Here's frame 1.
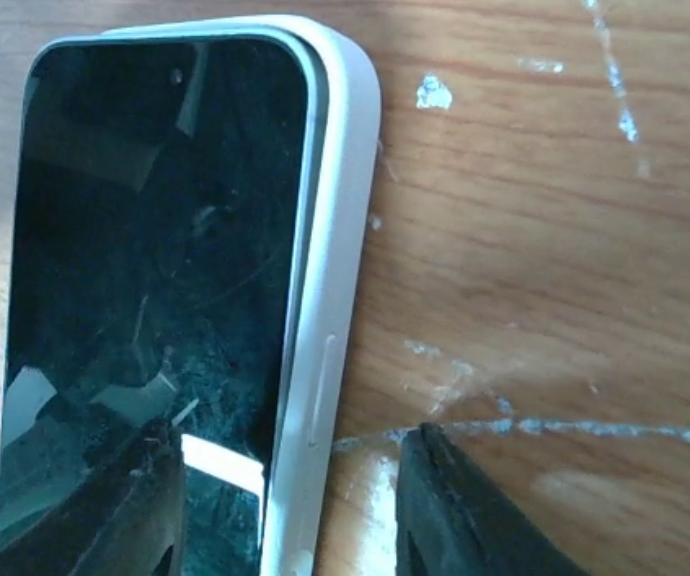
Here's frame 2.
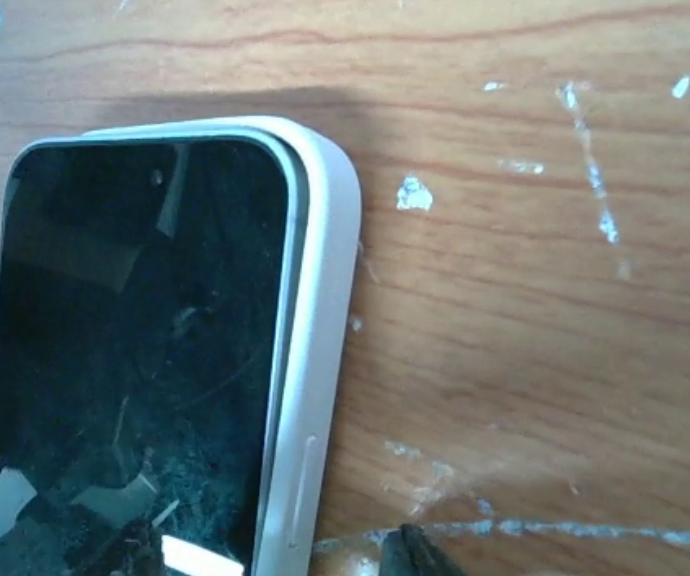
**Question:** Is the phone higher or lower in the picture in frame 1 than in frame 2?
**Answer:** higher

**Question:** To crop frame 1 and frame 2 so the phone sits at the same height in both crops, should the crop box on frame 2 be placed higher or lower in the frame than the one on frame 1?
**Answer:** lower

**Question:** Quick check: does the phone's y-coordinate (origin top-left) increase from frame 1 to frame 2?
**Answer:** yes

